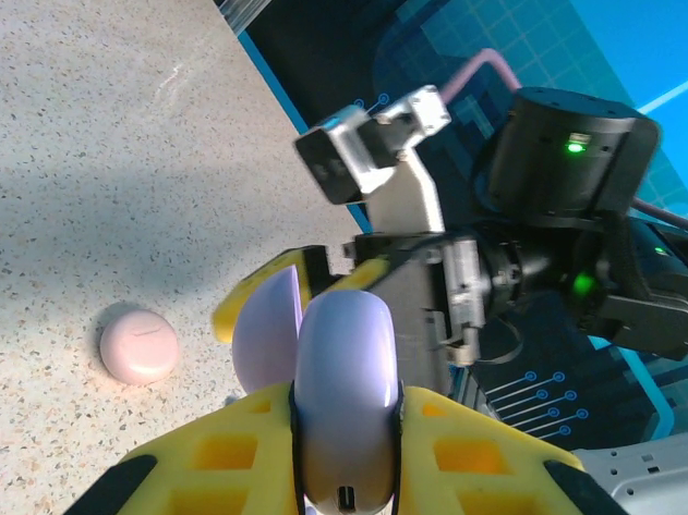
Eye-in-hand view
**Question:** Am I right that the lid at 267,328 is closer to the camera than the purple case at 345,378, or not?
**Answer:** no

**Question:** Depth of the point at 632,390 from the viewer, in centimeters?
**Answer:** The point at 632,390 sits about 65.2 centimeters away.

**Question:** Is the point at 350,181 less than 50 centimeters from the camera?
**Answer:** yes

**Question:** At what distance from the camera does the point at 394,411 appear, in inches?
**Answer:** It's 3.0 inches away.

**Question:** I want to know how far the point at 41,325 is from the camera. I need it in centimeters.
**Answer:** The camera is 24.3 centimeters from the point at 41,325.

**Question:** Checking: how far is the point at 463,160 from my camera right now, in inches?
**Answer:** The point at 463,160 sits about 26.0 inches away.

